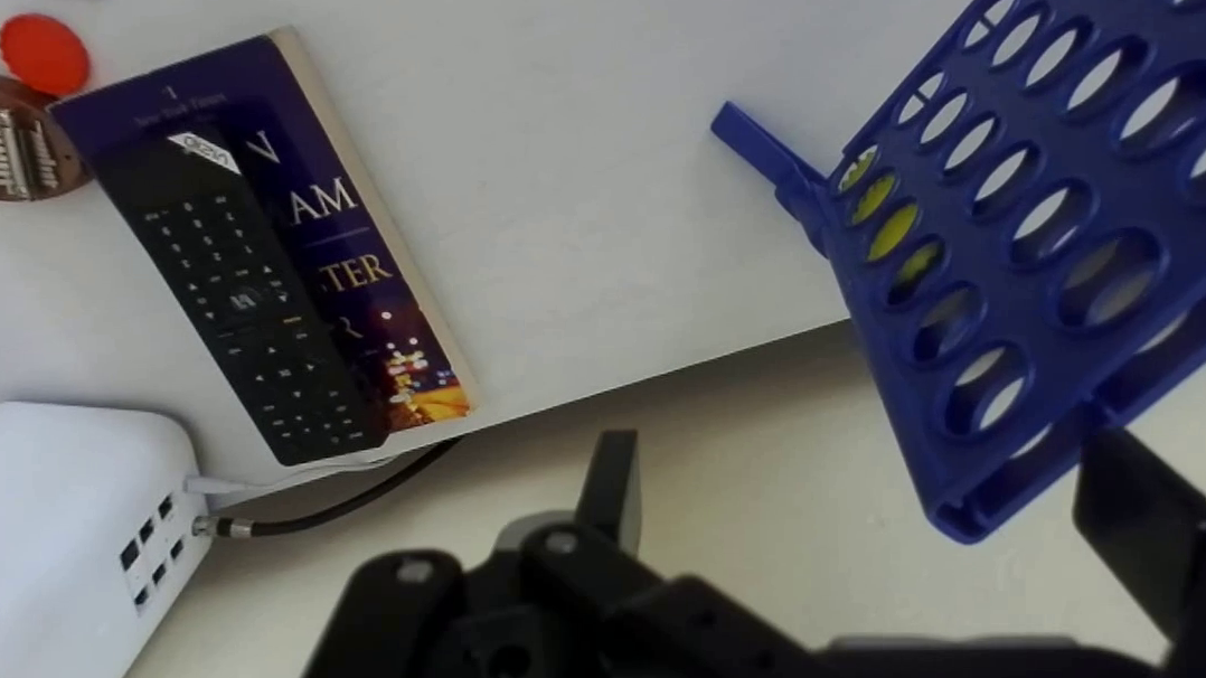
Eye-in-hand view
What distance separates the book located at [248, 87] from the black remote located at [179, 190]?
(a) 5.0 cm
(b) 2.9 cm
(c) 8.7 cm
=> (a)
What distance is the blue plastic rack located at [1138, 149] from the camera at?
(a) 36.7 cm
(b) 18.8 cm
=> (b)
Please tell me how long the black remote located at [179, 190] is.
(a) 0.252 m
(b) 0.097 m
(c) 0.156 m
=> (c)
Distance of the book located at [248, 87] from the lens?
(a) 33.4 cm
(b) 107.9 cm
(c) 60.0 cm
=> (a)
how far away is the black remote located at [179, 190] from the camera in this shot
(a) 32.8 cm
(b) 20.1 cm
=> (a)
